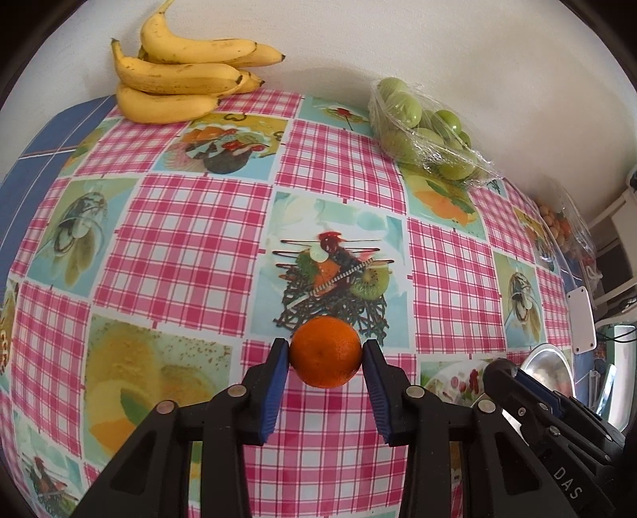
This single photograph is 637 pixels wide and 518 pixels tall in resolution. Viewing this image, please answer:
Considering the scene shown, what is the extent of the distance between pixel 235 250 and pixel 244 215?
0.100 feet

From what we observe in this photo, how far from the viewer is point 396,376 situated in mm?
89

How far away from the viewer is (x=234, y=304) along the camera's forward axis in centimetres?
15.0

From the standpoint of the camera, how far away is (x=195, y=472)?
4.02 inches

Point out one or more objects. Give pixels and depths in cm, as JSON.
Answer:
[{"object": "tablecloth", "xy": [191, 239], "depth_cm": 15.8}]

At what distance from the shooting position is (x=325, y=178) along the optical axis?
208 mm

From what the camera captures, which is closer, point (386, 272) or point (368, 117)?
point (386, 272)

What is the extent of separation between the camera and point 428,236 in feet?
0.705

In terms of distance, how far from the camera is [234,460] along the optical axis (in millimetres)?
47

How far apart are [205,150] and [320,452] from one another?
0.267 m

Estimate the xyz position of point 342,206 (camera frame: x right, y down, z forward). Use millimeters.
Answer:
(17, -63, 200)

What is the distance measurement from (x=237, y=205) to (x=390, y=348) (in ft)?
0.516

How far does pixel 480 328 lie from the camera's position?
195mm

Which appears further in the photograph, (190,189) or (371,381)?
(190,189)

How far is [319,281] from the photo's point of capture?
0.172 meters

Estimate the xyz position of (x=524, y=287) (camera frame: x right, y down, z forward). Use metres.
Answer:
(0.262, 0.009, 0.238)

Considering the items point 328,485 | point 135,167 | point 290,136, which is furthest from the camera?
point 290,136

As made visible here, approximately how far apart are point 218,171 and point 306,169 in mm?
79
